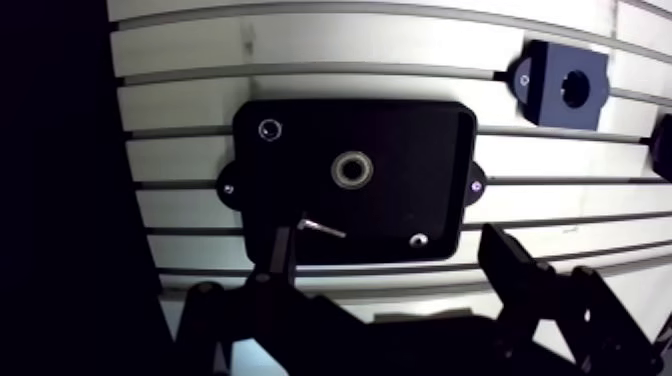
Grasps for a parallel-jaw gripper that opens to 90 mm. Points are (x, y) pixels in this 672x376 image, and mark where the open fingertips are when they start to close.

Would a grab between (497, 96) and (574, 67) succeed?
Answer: No

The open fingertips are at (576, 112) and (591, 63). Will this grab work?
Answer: No

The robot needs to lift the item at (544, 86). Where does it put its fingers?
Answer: [[548, 129], [561, 34]]

